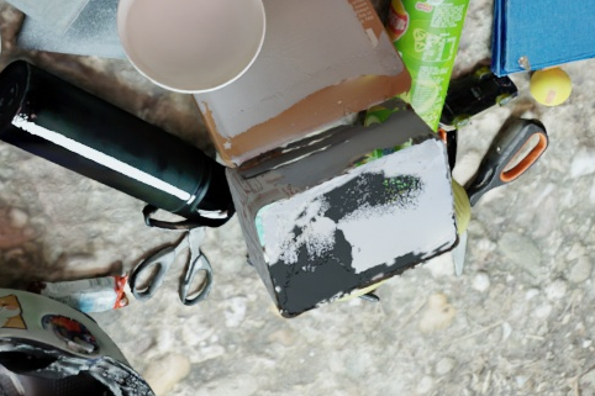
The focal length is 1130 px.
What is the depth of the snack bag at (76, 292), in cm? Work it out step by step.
Edges: (38, 292), (127, 283)
True span parallel to the image plane ≈ 8.5 cm
Span in the image = √((127 - 38)² + (292 - 283)²) = 89 px
Depth = focal length · true span / span in the image = 1130 · 8.5 / 89 = 107.9 cm
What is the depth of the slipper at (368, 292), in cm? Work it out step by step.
Edges: (344, 299), (461, 184)
True span parallel to the image plane ≈ 16.3 cm
Span in the image = √((461 - 344)² + (299 - 184)²) = 164 px
Depth = focal length · true span / span in the image = 1130 · 16.3 / 164 = 112.3 cm
